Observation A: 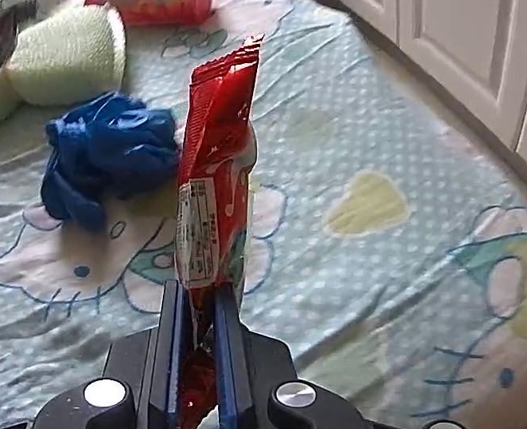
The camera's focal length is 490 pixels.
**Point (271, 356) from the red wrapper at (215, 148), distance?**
roughly 5.1 cm

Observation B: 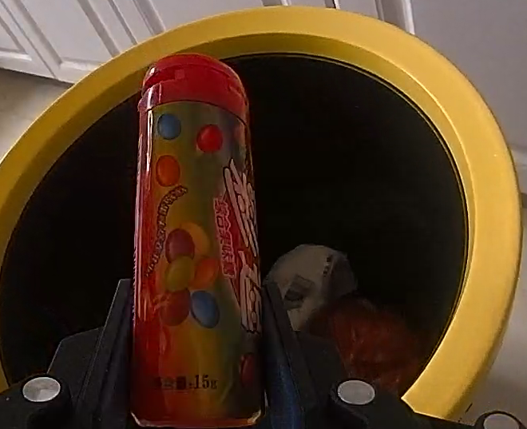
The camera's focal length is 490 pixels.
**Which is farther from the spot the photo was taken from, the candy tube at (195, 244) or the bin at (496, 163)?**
the bin

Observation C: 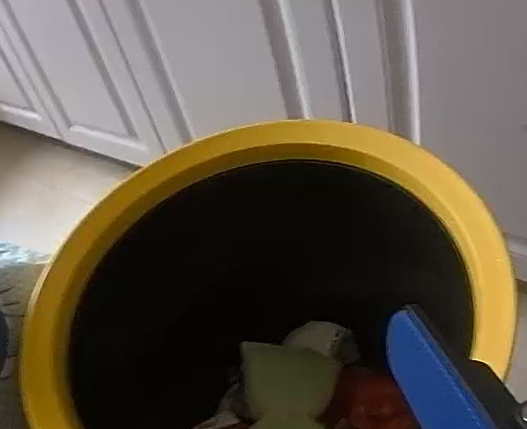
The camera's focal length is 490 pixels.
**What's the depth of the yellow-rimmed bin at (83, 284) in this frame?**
roughly 29.9 cm

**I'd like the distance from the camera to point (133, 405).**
roughly 33.2 cm

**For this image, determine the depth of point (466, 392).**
roughly 8.4 cm

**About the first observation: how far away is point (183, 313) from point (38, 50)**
roughly 23.2 cm

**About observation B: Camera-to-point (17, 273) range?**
roughly 24.8 cm

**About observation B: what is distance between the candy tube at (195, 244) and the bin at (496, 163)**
roughly 12.3 cm

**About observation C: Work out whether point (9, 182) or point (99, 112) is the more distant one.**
point (9, 182)

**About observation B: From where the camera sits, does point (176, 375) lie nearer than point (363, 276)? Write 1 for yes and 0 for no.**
1

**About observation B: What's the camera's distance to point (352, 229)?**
roughly 36.1 cm

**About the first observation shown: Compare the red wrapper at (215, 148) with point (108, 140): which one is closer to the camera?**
the red wrapper at (215, 148)

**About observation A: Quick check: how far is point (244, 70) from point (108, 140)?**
roughly 10.6 cm

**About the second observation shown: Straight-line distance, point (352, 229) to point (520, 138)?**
roughly 31.0 cm

